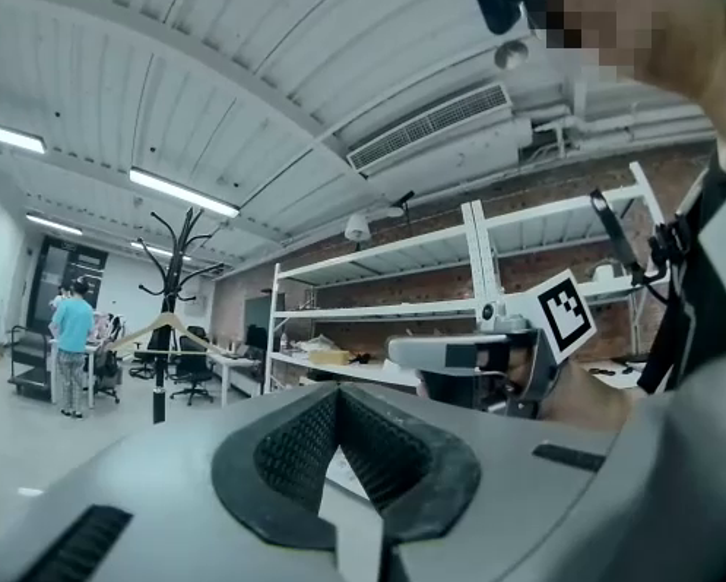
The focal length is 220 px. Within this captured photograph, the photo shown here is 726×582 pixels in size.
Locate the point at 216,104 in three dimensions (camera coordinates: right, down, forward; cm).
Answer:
(-111.1, -148.6, 116.8)

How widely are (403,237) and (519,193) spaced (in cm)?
113.3

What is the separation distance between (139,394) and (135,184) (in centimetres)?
315.5

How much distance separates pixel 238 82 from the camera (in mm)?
921

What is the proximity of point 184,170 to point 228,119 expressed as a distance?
101.2cm

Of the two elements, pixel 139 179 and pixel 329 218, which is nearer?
pixel 139 179

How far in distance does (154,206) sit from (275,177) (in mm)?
2254

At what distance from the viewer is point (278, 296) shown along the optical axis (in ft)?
7.772

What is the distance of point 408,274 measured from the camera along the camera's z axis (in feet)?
6.982

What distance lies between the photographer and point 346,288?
8.366ft

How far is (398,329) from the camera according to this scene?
209.6 centimetres

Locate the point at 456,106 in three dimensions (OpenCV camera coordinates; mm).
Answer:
(678, -1233, 1187)

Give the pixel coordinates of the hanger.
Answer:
[167, 331]

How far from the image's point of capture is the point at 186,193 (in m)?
1.667

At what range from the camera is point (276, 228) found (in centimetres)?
338.1

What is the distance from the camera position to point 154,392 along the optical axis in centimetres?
58.7

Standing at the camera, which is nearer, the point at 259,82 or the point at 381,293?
the point at 259,82

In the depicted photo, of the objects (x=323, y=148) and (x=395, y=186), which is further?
(x=395, y=186)
